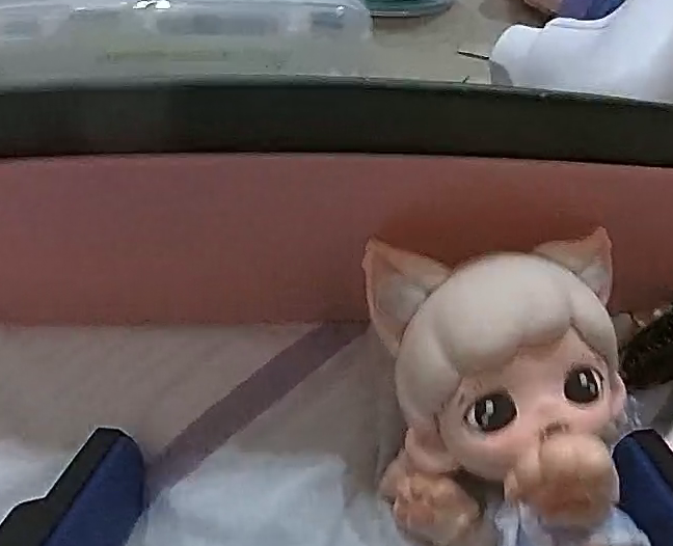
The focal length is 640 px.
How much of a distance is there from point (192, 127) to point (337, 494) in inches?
2.69

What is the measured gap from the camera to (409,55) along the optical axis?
193 mm

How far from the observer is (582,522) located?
0.278 ft

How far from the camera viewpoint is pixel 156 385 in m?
0.121

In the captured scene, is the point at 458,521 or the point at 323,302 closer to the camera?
the point at 458,521

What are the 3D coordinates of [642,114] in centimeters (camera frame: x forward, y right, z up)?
(9.4, 5.0, 2.6)

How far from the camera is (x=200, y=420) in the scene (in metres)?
0.118

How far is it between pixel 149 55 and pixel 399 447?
3.25 inches

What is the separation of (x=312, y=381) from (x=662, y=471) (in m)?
0.068

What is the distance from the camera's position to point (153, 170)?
0.310 ft

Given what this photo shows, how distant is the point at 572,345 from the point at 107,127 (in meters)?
0.078

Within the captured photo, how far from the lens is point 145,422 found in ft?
0.381

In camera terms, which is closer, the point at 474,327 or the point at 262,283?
the point at 474,327

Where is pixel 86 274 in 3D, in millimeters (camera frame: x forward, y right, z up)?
(113, -46, 0)

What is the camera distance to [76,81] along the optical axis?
86 mm

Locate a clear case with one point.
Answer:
[139, 16]

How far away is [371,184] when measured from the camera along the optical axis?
100 mm

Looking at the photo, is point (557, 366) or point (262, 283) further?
point (262, 283)
